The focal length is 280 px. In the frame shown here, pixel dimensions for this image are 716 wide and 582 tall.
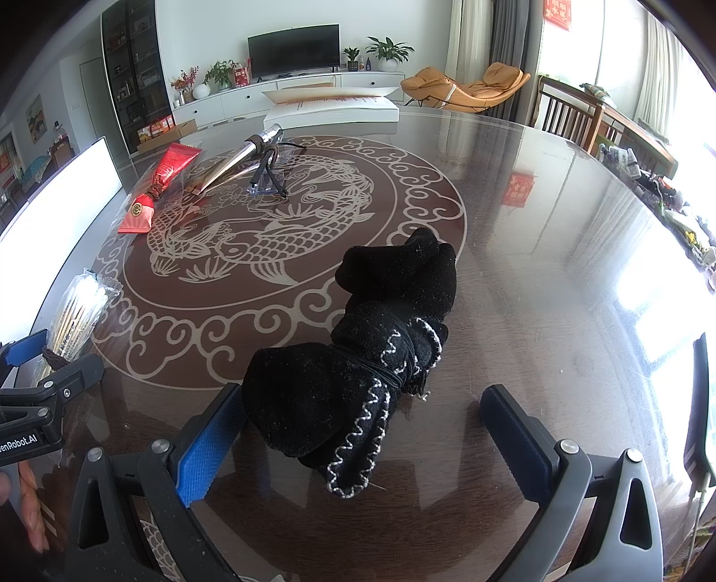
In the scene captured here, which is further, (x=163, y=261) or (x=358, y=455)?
(x=163, y=261)

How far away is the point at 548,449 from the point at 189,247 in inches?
9.39

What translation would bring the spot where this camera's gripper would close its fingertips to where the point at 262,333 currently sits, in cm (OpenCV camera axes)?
(-5.1, -2.3, 0.4)

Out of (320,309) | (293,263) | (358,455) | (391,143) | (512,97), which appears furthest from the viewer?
(512,97)

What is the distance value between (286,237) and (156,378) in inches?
4.78

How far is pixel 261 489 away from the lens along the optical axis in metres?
0.09

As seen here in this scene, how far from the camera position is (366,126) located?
0.33m

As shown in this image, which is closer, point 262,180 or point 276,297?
point 276,297

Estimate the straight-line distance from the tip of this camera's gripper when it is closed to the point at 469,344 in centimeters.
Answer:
5.6

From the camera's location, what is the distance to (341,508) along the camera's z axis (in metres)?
0.09

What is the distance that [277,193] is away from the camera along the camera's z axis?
0.21m

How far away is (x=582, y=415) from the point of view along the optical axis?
0.331 feet

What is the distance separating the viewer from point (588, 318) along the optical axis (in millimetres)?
137

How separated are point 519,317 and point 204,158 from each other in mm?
405

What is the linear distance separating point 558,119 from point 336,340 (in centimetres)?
247.3

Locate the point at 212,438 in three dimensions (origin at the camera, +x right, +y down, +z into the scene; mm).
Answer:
(-51, 45, 77)

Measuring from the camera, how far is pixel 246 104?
2008 mm

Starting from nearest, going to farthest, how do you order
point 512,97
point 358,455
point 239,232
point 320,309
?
point 358,455 → point 320,309 → point 239,232 → point 512,97

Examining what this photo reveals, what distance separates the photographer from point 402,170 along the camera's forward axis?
0.785ft

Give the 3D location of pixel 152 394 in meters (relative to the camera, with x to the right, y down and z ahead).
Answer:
(-0.111, 0.046, 0.110)

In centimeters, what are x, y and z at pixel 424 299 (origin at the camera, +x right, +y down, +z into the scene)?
(2.4, -0.3, 10.3)

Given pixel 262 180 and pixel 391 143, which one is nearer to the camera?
pixel 262 180

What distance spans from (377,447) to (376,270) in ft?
0.21

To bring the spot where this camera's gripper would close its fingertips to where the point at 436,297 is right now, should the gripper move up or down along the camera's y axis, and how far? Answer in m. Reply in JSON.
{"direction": "up", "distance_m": 0.041}

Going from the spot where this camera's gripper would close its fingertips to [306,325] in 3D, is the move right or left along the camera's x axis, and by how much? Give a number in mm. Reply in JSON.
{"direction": "left", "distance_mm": 29}

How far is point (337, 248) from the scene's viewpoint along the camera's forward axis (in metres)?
0.17

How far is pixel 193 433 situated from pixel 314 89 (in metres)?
0.48
